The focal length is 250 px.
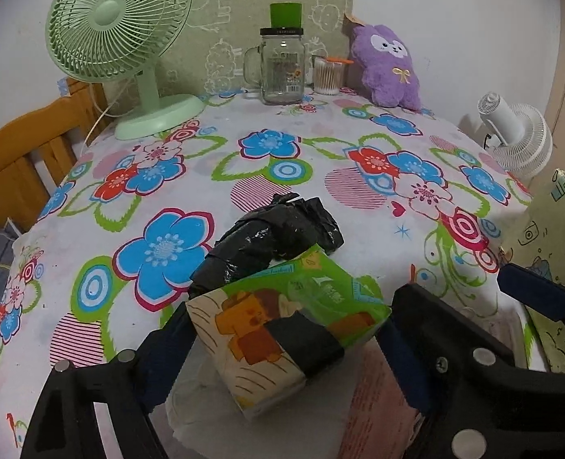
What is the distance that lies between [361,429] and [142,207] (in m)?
0.238

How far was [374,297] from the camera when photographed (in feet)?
0.320

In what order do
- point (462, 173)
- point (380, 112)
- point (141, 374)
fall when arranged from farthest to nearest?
point (380, 112)
point (462, 173)
point (141, 374)

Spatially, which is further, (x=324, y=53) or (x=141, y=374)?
(x=324, y=53)

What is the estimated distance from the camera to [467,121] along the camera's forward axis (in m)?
0.627

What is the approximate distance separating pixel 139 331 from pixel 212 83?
0.507 metres

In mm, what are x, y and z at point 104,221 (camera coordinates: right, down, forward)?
(-170, -9, 197)

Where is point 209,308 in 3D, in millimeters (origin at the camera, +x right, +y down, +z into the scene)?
(-28, 30, 90)

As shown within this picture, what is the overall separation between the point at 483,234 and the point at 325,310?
0.199 m

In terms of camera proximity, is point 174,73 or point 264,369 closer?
point 264,369

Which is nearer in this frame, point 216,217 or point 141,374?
point 141,374

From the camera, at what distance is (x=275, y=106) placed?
390mm

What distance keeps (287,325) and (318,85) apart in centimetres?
49.5

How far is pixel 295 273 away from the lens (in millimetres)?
104

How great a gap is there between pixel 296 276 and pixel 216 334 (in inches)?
1.59

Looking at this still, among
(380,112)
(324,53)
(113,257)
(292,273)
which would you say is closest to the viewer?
(292,273)

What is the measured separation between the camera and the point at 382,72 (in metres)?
0.386

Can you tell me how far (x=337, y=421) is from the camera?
88 mm

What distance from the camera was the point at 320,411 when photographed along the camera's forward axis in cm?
9.0

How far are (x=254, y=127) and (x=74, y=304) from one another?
0.295 m

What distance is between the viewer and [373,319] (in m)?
0.088

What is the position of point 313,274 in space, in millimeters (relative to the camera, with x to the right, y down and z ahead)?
(13, 19, 105)

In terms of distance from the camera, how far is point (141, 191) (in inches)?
8.98
